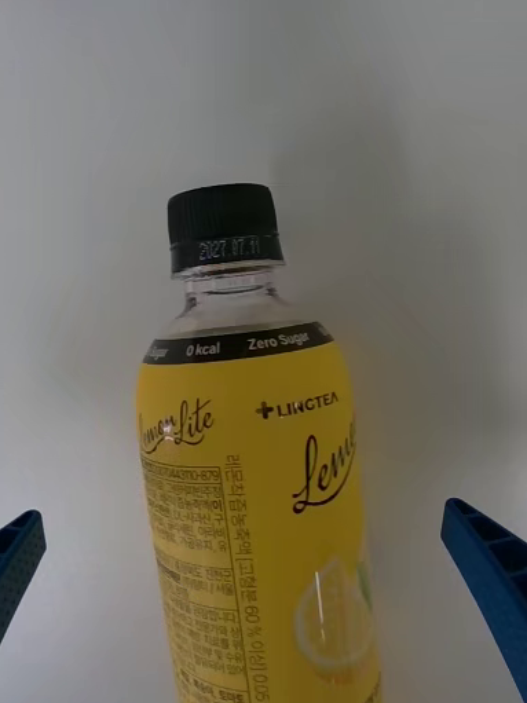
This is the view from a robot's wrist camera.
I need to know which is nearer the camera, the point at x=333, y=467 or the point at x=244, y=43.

It looks like the point at x=333, y=467 is nearer.

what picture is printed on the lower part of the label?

there's a drawing of a lemon slice printed on it.

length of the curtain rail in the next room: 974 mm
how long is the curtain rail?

974 mm

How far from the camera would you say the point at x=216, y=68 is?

Close to 181 mm.

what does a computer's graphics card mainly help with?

rendering images and video

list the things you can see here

a drink bottle and two gripper fingers

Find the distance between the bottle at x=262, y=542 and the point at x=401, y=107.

Just about 134 mm.

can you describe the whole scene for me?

a yellow-labelled drink bottle with a black cap is in front of a plain, pale grey surface. dark blue gripper fingers poke in from the left and right edges, and the lighting is fairly dim.

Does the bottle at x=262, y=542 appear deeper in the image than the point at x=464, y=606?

no

